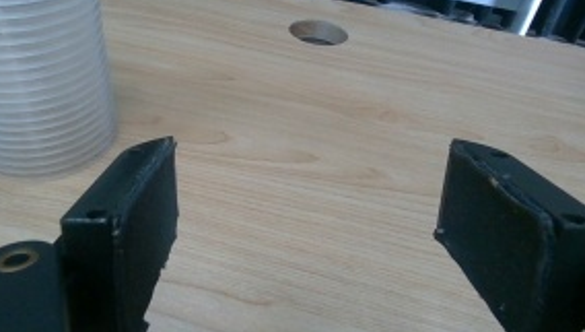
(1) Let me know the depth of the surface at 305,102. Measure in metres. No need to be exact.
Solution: about 0.29 metres
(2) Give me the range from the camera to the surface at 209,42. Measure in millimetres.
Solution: about 337 millimetres
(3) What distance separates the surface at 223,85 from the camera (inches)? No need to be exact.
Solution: about 11 inches
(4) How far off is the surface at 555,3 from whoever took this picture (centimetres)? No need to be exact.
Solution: about 192 centimetres
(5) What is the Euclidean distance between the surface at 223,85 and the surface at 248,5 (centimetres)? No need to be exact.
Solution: about 15 centimetres
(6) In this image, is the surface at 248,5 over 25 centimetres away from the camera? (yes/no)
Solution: yes
